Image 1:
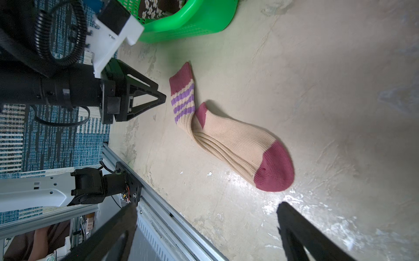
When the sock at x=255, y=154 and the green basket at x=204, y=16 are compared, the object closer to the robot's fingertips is the sock.
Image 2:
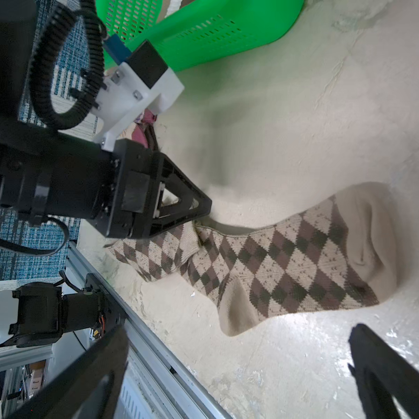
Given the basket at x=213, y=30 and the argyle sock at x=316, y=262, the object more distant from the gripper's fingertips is the basket.
